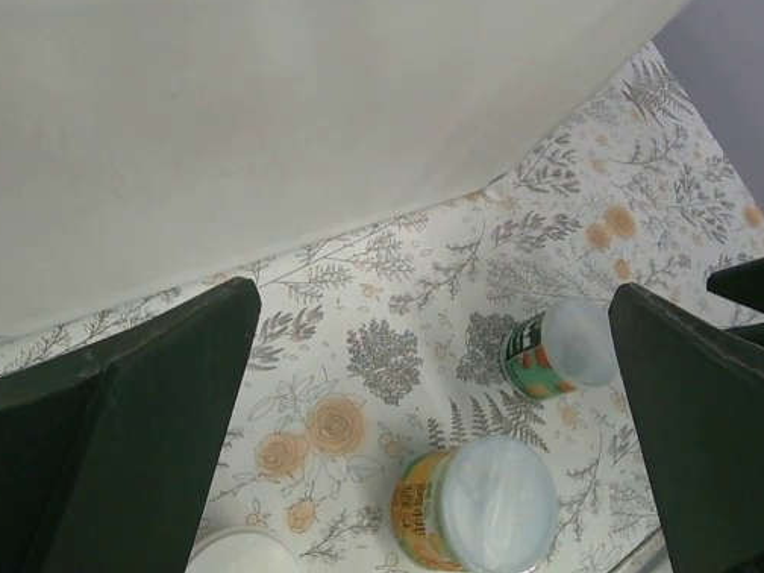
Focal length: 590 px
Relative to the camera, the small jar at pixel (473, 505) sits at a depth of 0.326 m.
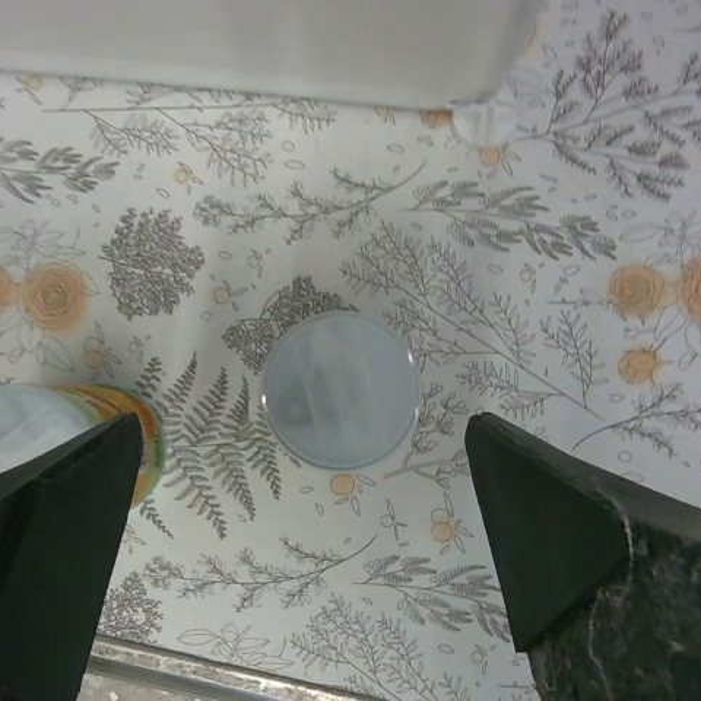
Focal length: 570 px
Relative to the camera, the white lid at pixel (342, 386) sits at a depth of 0.239 m.
